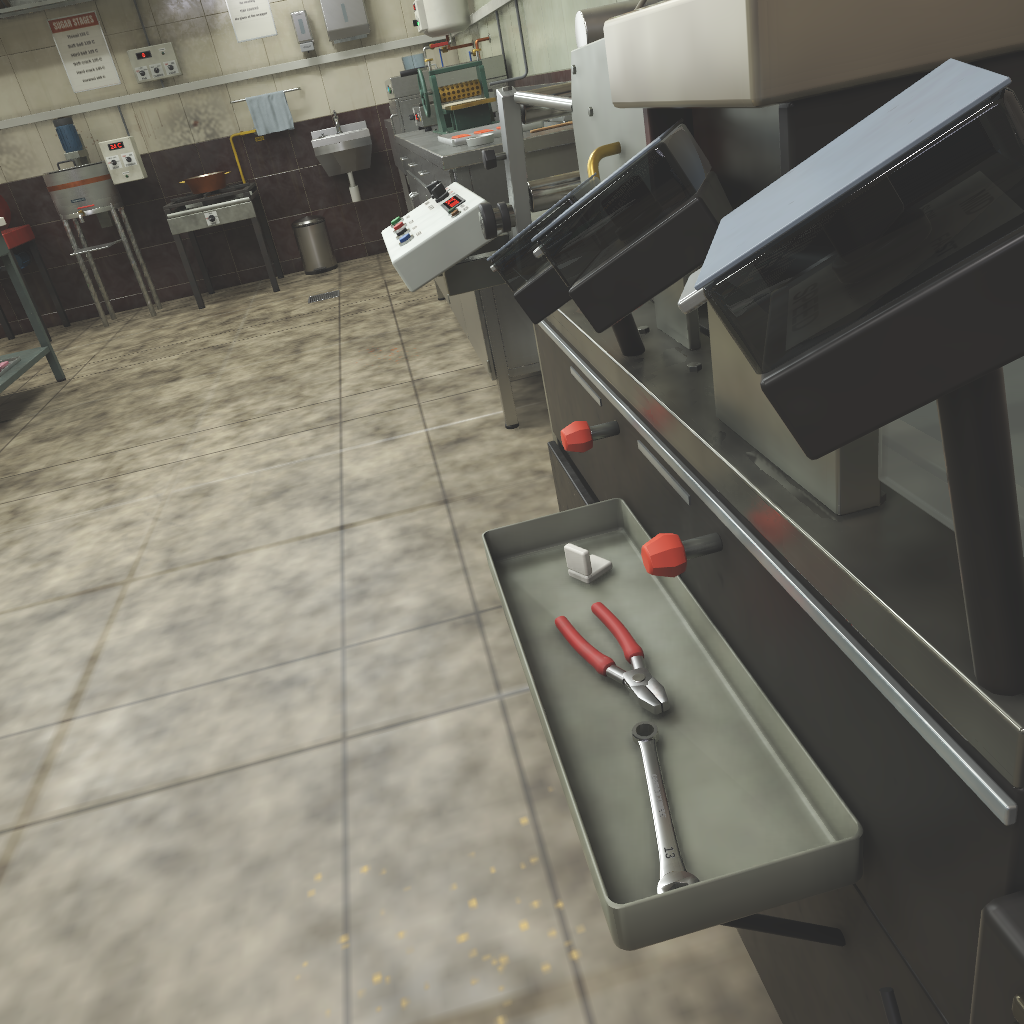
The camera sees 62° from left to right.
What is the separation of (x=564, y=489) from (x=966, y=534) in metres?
0.981

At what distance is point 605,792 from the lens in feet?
2.140

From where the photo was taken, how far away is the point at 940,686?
0.402 metres

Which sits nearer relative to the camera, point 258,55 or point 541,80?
point 541,80

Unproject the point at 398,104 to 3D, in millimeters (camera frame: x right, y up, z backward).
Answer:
(-586, 2104, -4369)

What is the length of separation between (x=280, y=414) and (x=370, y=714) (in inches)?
80.43

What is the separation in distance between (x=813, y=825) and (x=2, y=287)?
7000 mm

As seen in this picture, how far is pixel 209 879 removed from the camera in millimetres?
1343

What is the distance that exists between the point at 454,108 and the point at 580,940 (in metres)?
2.970

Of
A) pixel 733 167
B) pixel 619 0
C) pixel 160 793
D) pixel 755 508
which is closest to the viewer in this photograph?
pixel 733 167

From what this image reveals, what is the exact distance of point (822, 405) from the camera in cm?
28.0

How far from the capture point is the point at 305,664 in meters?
1.820

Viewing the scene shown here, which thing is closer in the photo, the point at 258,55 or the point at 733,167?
the point at 733,167

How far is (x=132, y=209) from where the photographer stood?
19.853 feet

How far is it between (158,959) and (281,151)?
5.933 meters

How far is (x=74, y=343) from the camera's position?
218.69 inches

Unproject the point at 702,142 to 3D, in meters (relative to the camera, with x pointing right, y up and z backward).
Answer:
(0.130, 0.252, -0.577)

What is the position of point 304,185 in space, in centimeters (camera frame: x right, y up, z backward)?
(-151.8, 238.9, -619.1)

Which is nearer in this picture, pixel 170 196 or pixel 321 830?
pixel 321 830

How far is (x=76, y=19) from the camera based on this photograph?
5.518 metres

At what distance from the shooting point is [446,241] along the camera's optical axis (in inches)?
61.98

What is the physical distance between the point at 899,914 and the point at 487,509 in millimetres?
1835

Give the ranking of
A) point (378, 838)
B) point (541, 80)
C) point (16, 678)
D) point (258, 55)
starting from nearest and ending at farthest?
point (378, 838), point (16, 678), point (541, 80), point (258, 55)
